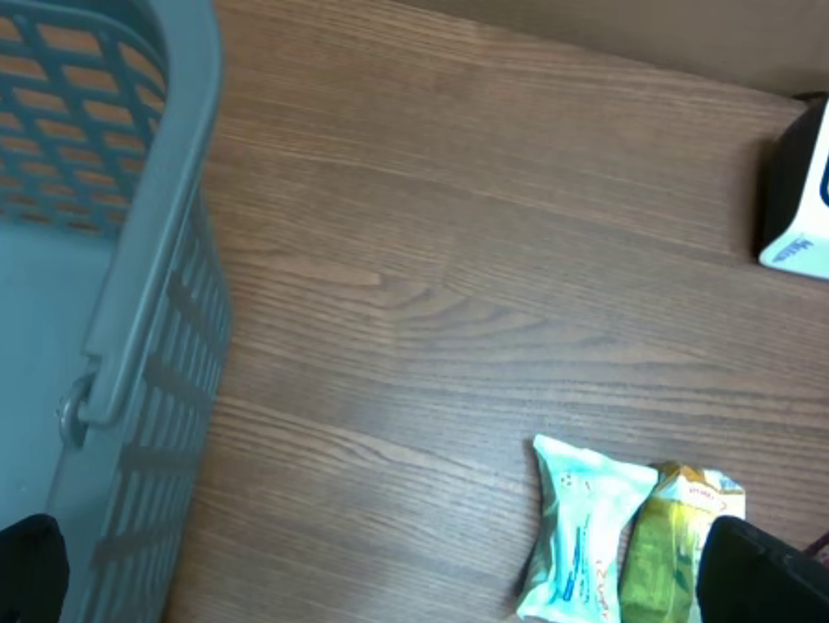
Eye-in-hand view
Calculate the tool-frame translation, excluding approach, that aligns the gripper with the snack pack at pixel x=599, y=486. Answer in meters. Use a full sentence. The sideways and vertical offset from the gripper's axis to the snack pack at pixel x=599, y=486 is 0.156 metres right and 0.203 metres down.
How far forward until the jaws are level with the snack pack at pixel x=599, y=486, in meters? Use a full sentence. The forward offset of the snack pack at pixel x=599, y=486 from the gripper's fingertips along the gripper's pointing direction is 0.258 metres.
